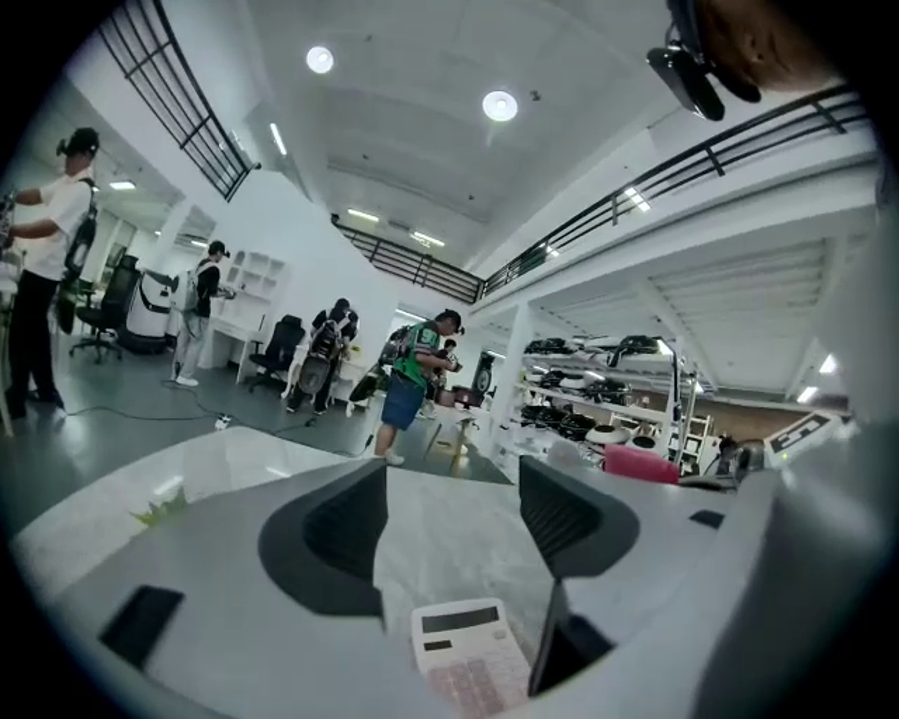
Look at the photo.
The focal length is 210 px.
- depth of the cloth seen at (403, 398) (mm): 1743
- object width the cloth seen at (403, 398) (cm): 29.0
